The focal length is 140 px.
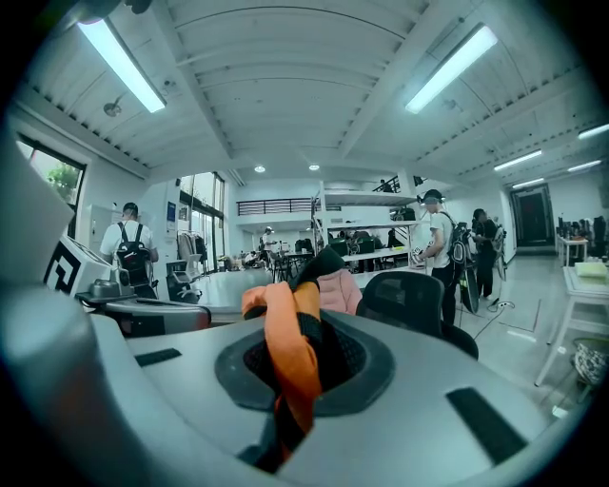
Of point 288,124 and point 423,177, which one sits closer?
point 288,124

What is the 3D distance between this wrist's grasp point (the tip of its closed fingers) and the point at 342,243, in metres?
1.786

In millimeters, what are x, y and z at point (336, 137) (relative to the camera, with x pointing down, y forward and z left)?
(-1664, 2046, -452)

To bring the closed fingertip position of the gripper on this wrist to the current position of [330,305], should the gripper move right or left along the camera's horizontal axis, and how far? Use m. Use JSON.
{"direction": "right", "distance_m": 0.255}

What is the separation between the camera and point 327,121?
169.3 centimetres

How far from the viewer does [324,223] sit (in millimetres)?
1714

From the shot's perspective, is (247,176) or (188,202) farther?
(247,176)

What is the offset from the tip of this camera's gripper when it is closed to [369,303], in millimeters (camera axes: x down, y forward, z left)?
(216, 434, -259)

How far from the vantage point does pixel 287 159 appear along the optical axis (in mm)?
2267

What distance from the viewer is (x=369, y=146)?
2249 millimetres

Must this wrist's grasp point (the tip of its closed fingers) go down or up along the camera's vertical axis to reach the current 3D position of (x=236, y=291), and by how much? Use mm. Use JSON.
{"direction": "down", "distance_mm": 1118}

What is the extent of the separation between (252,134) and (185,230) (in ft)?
11.528

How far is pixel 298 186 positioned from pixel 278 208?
1446 mm

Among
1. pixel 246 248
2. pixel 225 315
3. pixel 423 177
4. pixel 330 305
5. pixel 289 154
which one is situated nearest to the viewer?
pixel 330 305

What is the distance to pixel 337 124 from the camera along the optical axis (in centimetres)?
174.6

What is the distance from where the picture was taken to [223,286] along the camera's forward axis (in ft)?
10.709

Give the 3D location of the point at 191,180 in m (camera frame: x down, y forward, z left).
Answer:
(-1.972, 3.834, 3.908)

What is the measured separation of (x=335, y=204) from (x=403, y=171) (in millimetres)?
1781

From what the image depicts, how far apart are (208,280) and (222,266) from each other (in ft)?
5.640

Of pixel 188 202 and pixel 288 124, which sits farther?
pixel 188 202

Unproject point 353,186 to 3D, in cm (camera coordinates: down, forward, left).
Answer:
(-268.4, 696.8, -229.7)

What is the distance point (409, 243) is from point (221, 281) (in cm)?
491.2

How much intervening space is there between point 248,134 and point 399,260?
517.4 cm

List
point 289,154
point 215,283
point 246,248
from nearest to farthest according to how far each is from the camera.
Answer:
1. point 289,154
2. point 215,283
3. point 246,248

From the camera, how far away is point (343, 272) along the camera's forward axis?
5.695 ft

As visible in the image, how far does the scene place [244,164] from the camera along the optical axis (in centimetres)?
219.1

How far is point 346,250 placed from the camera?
6.031 feet
